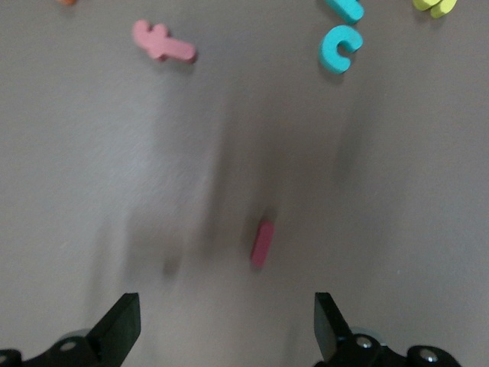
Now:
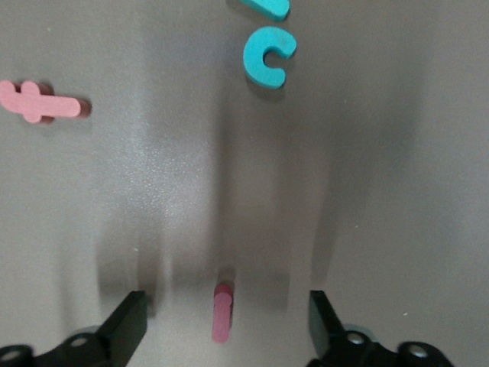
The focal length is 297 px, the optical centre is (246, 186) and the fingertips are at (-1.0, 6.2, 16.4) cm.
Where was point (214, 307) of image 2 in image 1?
[257, 238]
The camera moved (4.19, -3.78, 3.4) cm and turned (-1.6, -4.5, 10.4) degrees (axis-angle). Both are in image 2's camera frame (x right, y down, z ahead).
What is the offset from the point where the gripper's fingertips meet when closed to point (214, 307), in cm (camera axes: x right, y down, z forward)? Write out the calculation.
Match in image 1: (257, 238)
Lens distortion: small
Corrected for the turn = (257, 238) rotated by (1.6, 4.5, -10.4) degrees = (289, 225)
Shift in y = 225 − 307 = -82 px
Pixels from centre = 225 − 186 = 39 px
Depth = (focal length × move down − pixels from centre × move ahead) / shift = (297 × (-3.78) − 39 × 3.4) / (-82) = (-1122.66 − 132.6) / (-82) = -1255.26 / (-82) = 15.3 cm
Right of the camera = (x − centre x) × depth / focal length = (214 − 246) × 15.3 / 297 = -1.6 cm
Down from the camera = (y − centre y) × depth / focal length = (307 − 186) × 15.3 / 297 = 6.2 cm
From the fingertips = (right, down, depth) − fingertips = (-1.6, 6.2, 15.3) − (-1.0, 6.2, 16.4) = (-0.6, 0.0, -1.1) cm
Between the fingers? yes
